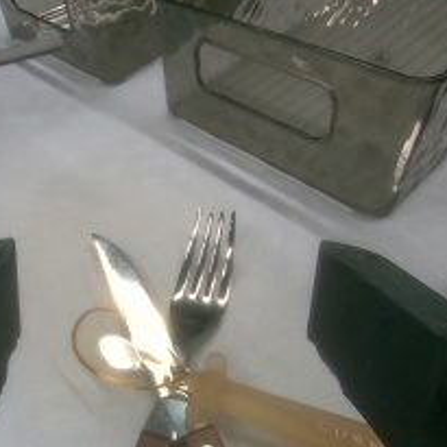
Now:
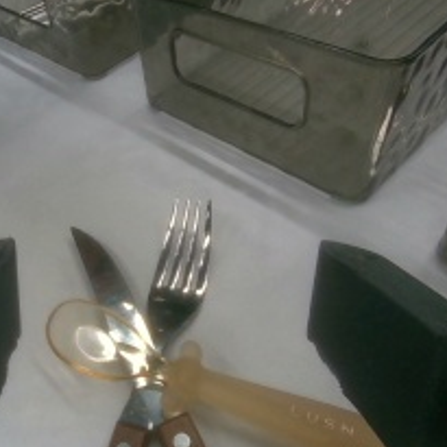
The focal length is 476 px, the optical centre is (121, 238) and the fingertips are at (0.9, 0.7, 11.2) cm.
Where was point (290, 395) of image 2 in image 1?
[317, 410]
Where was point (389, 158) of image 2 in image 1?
[413, 173]
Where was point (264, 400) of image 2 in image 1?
[291, 414]
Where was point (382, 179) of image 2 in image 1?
[405, 195]
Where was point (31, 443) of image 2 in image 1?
out of view
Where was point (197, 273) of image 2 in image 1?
[219, 284]
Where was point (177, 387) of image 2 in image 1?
[202, 398]
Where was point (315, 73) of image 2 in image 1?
[343, 87]
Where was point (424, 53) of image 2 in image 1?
out of view
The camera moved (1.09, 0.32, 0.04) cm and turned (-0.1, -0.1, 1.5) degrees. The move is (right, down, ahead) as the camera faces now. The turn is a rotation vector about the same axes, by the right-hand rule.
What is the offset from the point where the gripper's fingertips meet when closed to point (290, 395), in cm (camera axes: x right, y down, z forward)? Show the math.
Same point in image 1: (317, 410)
Lens distortion: small
With the camera's turn undone = (317, 410) rotated by (0.1, 0.1, -1.5) degrees = (322, 404)
Parallax in x = 322 - 290 = 32 px
Pixels from centre = 322 - 121 = 201 px
Depth = (focal length × move right - pixels from centre × move ahead) / parallax = (476 × 1.09 - 201 × 0.04) / 32 = (518.84 - 8.04) / 32 = 510.8 / 32 = 16.0 cm
Right of the camera = (x - centre x) × depth / focal length = (290 - 121) × 16.0 / 476 = 5.7 cm
Down from the camera = (y - centre y) × depth / focal length = (395 - 238) × 16.0 / 476 = 5.3 cm
From the fingertips = (right, down, depth) - fingertips = (5.7, 5.3, 16.0) - (0.9, 0.7, 11.2) = (4.8, 4.6, 4.8) cm
Between the fingers? no
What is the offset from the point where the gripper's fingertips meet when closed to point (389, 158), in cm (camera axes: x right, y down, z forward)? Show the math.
Same point in image 1: (413, 173)
Lens distortion: small
With the camera's turn undone = (413, 173) rotated by (0.1, 0.1, -1.5) degrees = (412, 164)
Parallax in x = 412 - 389 = 23 px
Pixels from centre = 412 - 121 = 291 px
Depth = (focal length × move right - pixels from centre × move ahead) / parallax = (476 × 1.09 - 291 × 0.04) / 23 = (518.84 - 11.64) / 23 = 507.2 / 23 = 22.1 cm
Right of the camera = (x - centre x) × depth / focal length = (389 - 121) × 22.1 / 476 = 12.4 cm
Down from the camera = (y - centre y) × depth / focal length = (158 - 238) × 22.1 / 476 = -3.7 cm
From the fingertips = (right, down, depth) - fingertips = (12.4, -3.7, 22.1) - (0.9, 0.7, 11.2) = (11.5, -4.4, 10.9) cm
Between the fingers? no
